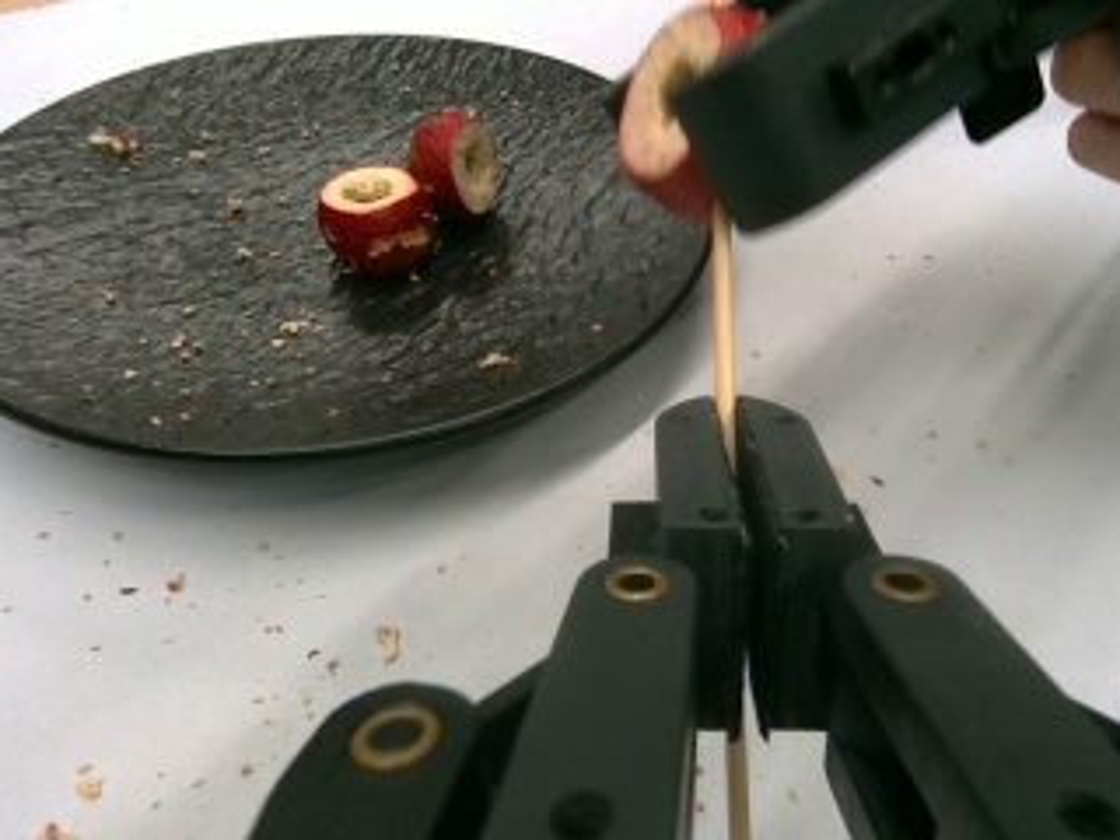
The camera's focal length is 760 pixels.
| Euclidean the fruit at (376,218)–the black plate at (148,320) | 0.06 m. |
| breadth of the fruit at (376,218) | 0.03 m. |
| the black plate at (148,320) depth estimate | 0.19 m. |
